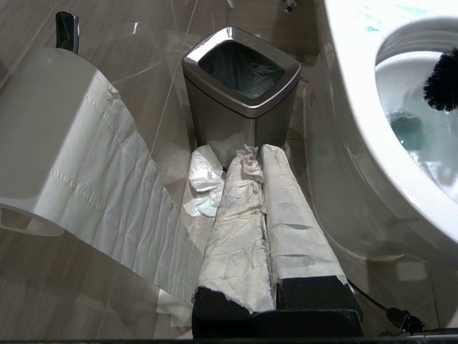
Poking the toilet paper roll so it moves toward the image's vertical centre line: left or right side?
left

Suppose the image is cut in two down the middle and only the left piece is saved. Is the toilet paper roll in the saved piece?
yes

